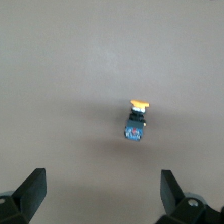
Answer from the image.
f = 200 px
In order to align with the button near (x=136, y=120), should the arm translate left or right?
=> Should be right.
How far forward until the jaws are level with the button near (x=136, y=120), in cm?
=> The button near (x=136, y=120): 23.8 centimetres.
